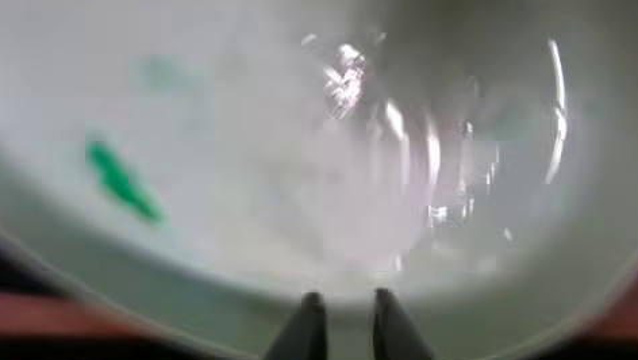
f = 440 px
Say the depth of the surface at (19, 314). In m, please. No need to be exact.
About 0.33m.
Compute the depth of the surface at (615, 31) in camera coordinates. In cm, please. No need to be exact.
10cm, roughly.
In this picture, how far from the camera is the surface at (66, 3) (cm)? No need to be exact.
About 11cm.
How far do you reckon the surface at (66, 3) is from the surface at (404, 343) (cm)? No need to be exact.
Around 11cm, point to point.
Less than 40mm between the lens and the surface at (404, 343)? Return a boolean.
false
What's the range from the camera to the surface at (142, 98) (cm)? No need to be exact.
I'd estimate 13cm.
